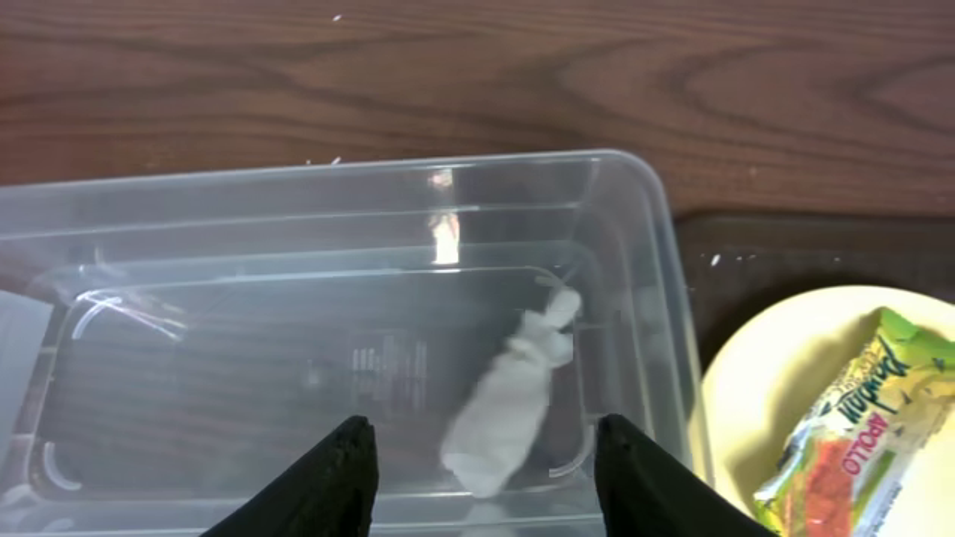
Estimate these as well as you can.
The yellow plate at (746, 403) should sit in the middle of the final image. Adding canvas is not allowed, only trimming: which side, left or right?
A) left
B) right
A
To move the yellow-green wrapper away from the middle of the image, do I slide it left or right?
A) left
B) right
B
